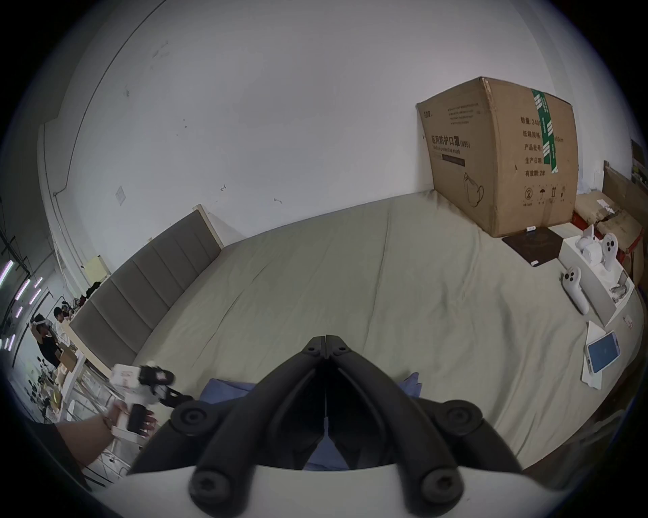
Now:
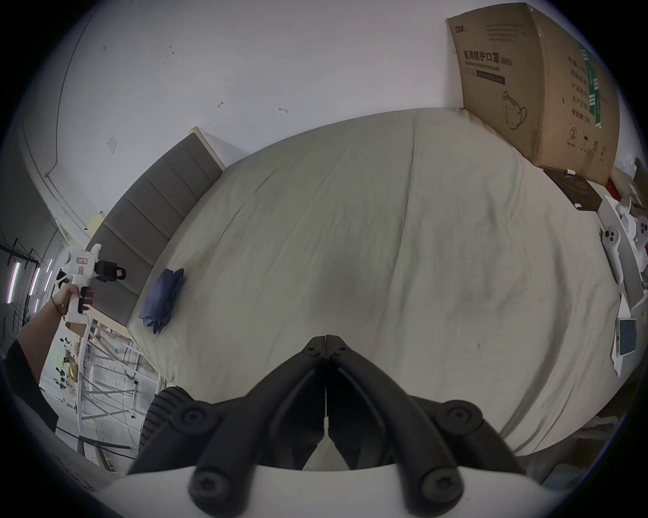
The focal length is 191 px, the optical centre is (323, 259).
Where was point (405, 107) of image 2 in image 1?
[383, 195]
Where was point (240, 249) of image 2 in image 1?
[241, 333]
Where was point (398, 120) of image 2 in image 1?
[375, 212]
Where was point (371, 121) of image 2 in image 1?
[352, 214]
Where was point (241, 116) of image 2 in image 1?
[241, 202]
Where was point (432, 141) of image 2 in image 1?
[402, 234]
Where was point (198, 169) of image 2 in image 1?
[200, 246]
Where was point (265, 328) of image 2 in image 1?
hidden
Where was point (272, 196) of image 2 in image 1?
[267, 288]
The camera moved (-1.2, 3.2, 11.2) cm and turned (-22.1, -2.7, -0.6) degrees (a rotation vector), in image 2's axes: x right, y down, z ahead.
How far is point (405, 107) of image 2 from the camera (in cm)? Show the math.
In image 1: (383, 195)
Lens distortion: too large to triangulate
Depth ≈ 68.7 cm
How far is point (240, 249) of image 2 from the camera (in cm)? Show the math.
In image 1: (241, 333)
Lens distortion: too large to triangulate
Depth ≈ 43.7 cm
